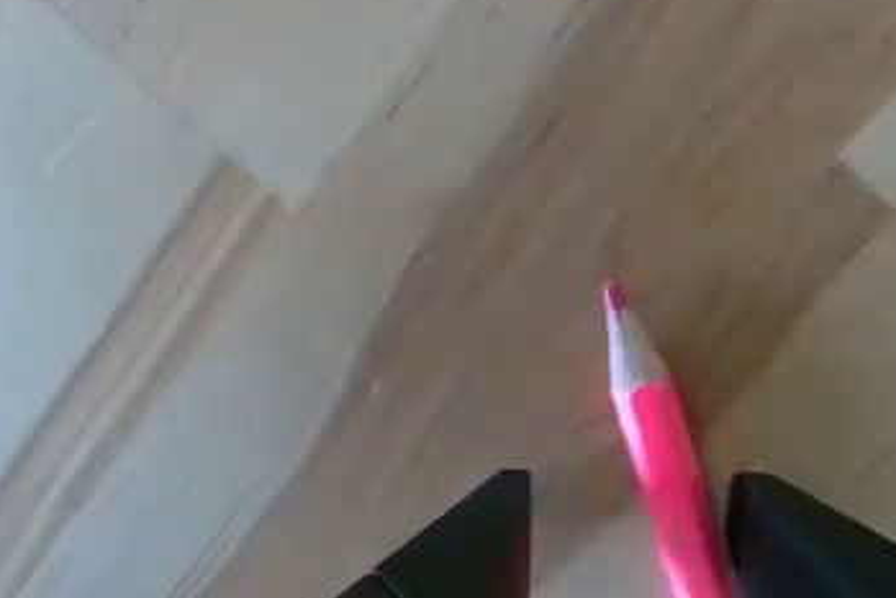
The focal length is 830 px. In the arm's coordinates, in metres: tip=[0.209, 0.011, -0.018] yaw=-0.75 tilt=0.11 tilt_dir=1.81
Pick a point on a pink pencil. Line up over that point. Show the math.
Pink pencil: at (676, 504)
Where the gripper would land: (649, 514)
Offset right in the picture ≈ 0.003 m
Offset up in the picture ≈ 0.004 m
Picture right, in the arm's axes = (cos(yaw), sin(yaw)) = (cos(-0.75), sin(-0.75)) = (0.732, -0.682)
Picture up, in the arm's axes = (-sin(yaw), cos(yaw)) = (0.682, 0.732)
Move = offset right * picture right + offset up * picture up = 0.003 * (0.732, -0.682) + 0.004 * (0.682, 0.732) = (0.005, 0.001) m
Goal = tip + move = (0.209, 0.011) + (0.005, 0.001) = (0.214, 0.012) m
Distance to move = sqrt(0.005^2 + 0.001^2) = 0.005 m
Lined up to begin with (within 0.02 m)? 0.005 < 0.02, so yes
